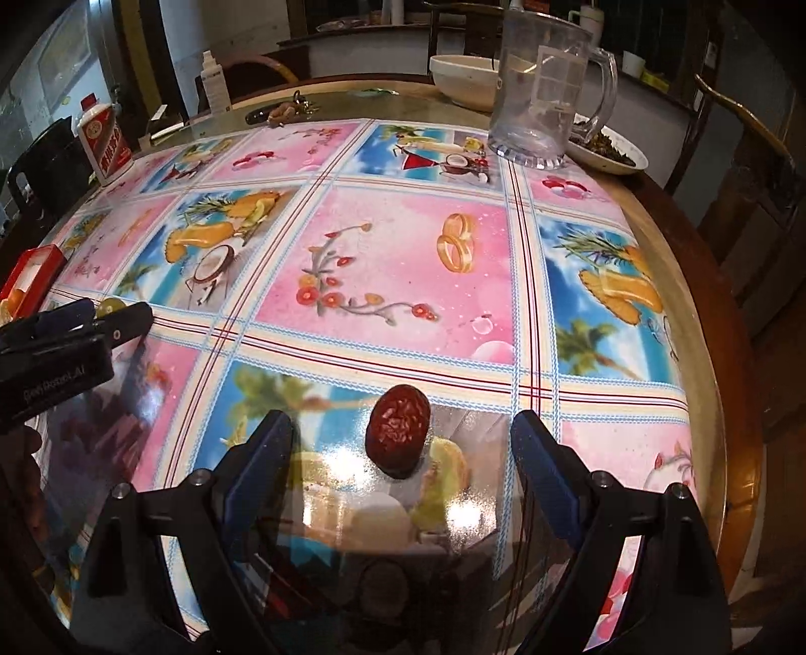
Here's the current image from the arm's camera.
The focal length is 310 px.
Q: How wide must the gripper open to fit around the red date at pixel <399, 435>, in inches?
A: approx. 0.8 in
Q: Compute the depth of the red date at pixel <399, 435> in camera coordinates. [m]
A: approx. 0.101 m
